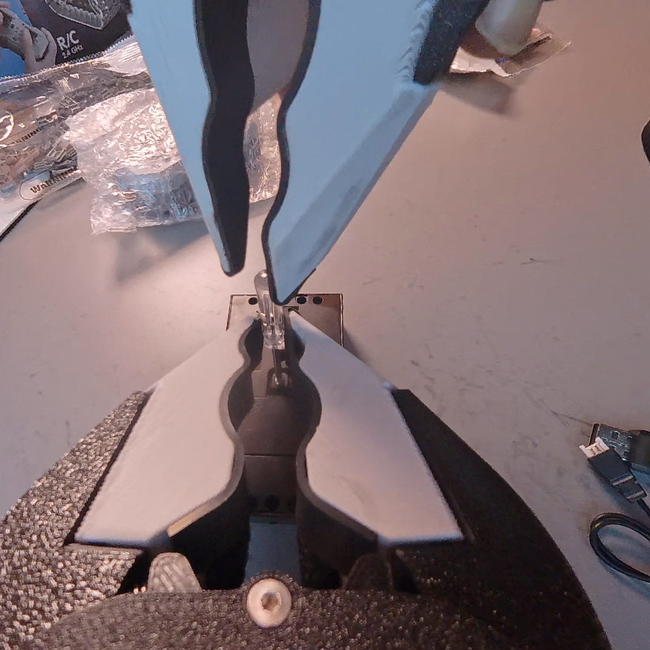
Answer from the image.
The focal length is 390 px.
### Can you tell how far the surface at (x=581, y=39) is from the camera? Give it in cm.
Its depth is about 39.0 cm.

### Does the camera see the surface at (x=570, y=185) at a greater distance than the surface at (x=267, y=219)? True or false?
True.

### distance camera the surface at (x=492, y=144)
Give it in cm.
About 30.6 cm from the camera.

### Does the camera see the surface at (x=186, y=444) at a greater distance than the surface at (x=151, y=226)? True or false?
False.

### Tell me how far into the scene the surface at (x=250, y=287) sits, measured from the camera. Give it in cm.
It's roughly 23.0 cm from the lens.

